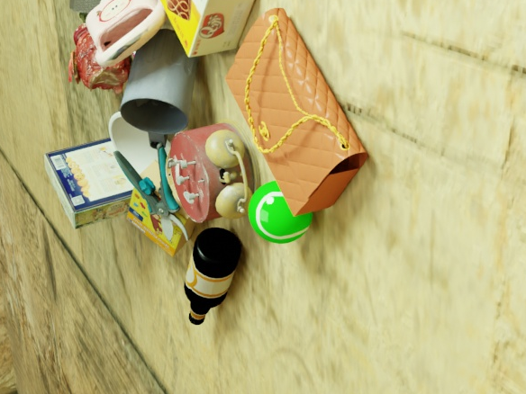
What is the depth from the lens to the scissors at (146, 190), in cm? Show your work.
Edge pixels: (115, 151), (172, 238)
Physical size parallel to the image plane ~ 13.4 cm
Apparent size = sqrt((172 - 115)**2 + (238 - 151)**2) = 104 px
Focal length ~ 830 px
Distance from the camera = focal length * physical size / apparent size = 830 * 13.4 / 104 = 106.9 cm
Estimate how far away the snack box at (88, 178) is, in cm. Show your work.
Edge pixels: (75, 146), (105, 218)
Physical size parallel to the image plane ~ 12.4 cm
Apparent size = sqrt((105 - 75)**2 + (218 - 146)**2) = 78 px
Distance from the camera = focal length * physical size / apparent size = 830 * 12.4 / 78 = 131.9 cm
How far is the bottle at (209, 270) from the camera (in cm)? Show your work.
Edge pixels: (222, 228), (198, 324)
Physical size parallel to the image plane ~ 13.2 cm
Apparent size = sqrt((222 - 198)**2 + (324 - 228)**2) = 99 px
Distance from the camera = focal length * physical size / apparent size = 830 * 13.2 / 99 = 110.7 cm
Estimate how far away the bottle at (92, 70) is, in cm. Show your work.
Edge pixels: (83, 23), (71, 82)
Physical size parallel to the image plane ~ 9.3 cm
Apparent size = sqrt((83 - 71)**2 + (82 - 23)**2) = 60 px
Distance from the camera = focal length * physical size / apparent size = 830 * 9.3 / 60 = 128.7 cm
